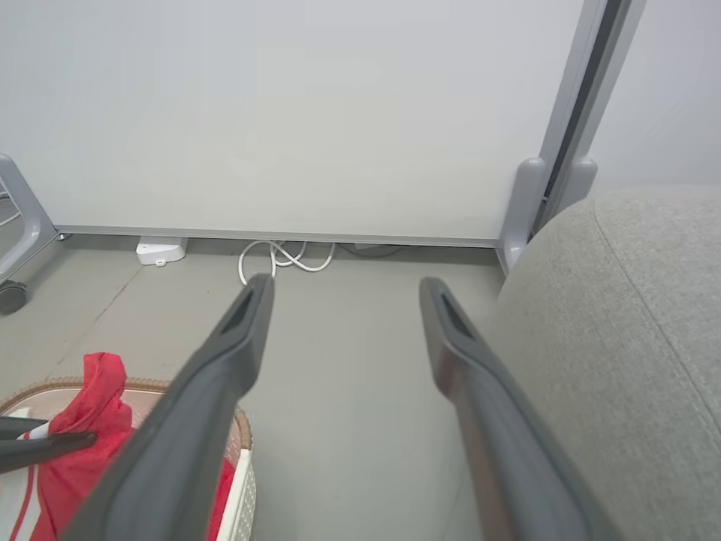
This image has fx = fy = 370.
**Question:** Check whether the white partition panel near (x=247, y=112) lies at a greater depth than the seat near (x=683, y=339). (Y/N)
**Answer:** Y

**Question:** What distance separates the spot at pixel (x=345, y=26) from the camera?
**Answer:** approx. 47.6 cm

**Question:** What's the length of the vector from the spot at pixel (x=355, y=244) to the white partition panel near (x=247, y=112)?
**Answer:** approx. 34.0 cm

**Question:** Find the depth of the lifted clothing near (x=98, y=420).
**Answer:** approx. 26.2 cm

